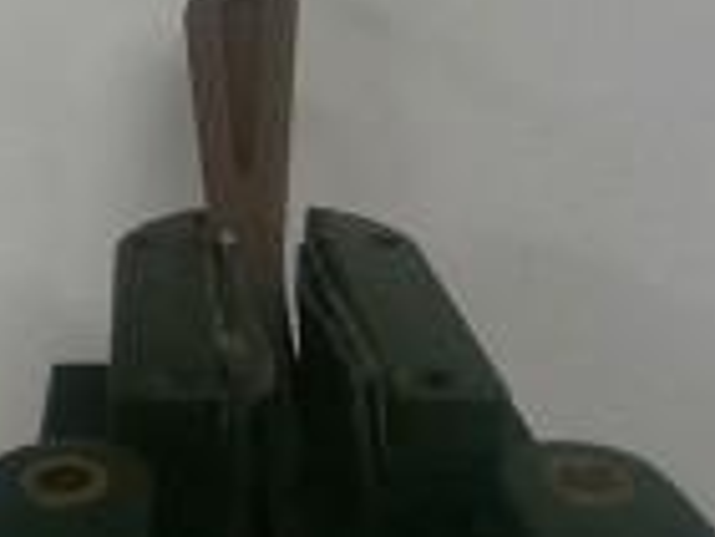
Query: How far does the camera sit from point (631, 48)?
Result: 14.9 centimeters
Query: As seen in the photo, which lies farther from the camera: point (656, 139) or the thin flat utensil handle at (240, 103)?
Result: point (656, 139)
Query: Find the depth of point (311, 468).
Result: 8.9 centimeters
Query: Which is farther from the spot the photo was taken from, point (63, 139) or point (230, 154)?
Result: point (63, 139)
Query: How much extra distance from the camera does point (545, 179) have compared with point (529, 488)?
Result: 6.9 centimeters
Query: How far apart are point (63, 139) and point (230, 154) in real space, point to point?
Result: 4.8 centimeters
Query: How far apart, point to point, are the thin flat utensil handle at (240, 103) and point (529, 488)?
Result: 4.5 centimeters
